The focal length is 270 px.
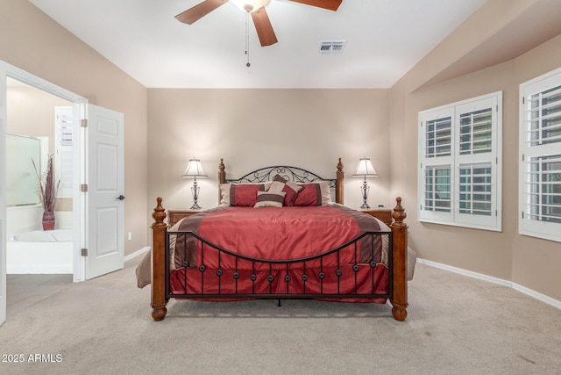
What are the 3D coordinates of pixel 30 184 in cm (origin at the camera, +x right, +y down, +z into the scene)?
(-388, -4, 412)

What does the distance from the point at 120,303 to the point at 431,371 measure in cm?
252

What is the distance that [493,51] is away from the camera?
2.66 meters

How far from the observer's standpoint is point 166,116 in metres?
4.46

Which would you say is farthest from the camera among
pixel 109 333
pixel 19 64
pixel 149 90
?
pixel 149 90

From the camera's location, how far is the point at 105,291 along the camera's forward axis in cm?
275

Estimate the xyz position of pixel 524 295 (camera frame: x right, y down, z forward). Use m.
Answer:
(2.44, 1.08, 2.65)

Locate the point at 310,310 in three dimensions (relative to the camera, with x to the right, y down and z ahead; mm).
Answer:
(261, 1057, 2289)

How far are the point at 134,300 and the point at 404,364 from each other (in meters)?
2.31

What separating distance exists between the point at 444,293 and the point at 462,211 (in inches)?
45.5

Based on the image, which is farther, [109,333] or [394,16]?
[394,16]

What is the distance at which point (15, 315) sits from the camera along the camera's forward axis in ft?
7.30

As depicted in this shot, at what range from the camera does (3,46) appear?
220 centimetres

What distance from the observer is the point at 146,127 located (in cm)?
445

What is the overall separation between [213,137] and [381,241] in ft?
10.7

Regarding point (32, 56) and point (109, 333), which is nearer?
point (109, 333)

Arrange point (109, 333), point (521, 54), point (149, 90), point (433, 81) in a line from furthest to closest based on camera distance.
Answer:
point (149, 90) > point (433, 81) > point (521, 54) > point (109, 333)

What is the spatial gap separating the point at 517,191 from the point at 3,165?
15.8 ft

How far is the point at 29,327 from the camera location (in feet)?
6.72

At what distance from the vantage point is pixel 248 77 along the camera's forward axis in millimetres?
4008

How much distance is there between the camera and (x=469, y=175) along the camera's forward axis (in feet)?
10.5

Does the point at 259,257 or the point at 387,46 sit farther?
the point at 387,46

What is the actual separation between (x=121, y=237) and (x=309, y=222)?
275 cm
